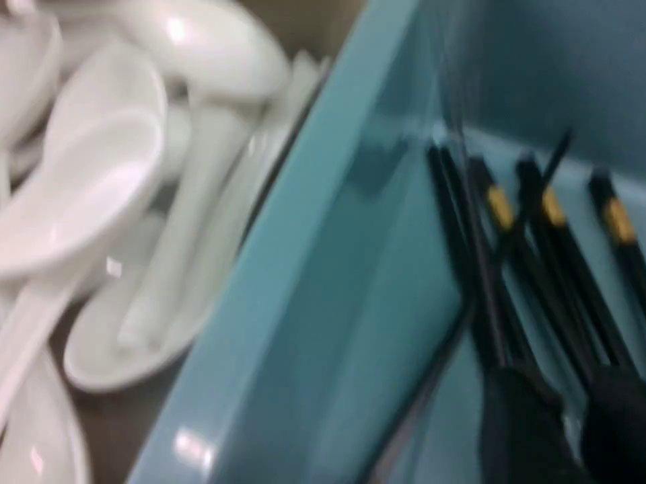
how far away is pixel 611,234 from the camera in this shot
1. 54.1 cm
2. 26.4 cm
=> 2
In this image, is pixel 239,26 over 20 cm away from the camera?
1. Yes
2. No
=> 1
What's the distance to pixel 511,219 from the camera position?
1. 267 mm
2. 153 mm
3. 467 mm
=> 1
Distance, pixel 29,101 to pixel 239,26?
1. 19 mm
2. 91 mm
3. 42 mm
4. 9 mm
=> 2
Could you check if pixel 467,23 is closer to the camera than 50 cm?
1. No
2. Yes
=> 2
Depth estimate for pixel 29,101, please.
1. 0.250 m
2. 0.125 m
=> 1
